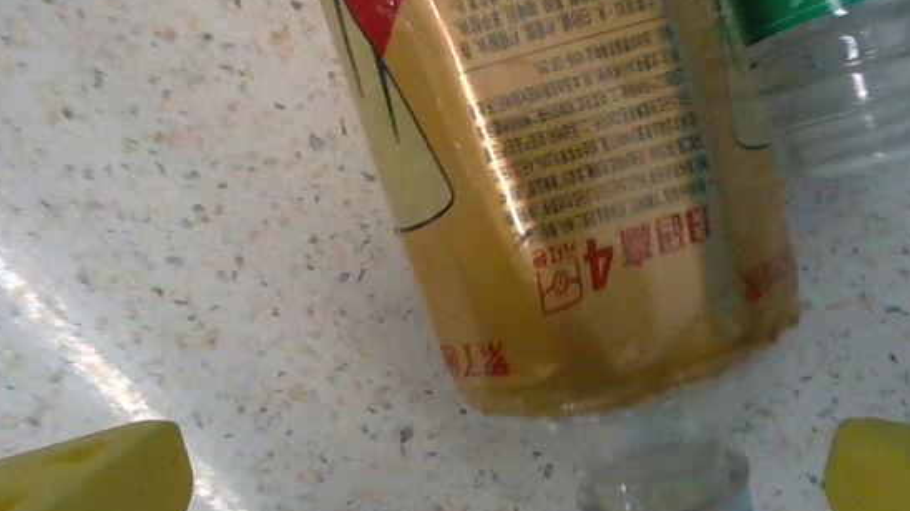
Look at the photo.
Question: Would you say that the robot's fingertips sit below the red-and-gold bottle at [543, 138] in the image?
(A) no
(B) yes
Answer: (B)

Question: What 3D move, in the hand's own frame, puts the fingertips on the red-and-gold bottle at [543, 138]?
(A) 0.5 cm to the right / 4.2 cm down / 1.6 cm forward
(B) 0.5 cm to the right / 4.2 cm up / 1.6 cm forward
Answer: (B)

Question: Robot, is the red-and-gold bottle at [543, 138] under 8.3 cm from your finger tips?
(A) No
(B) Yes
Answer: (B)

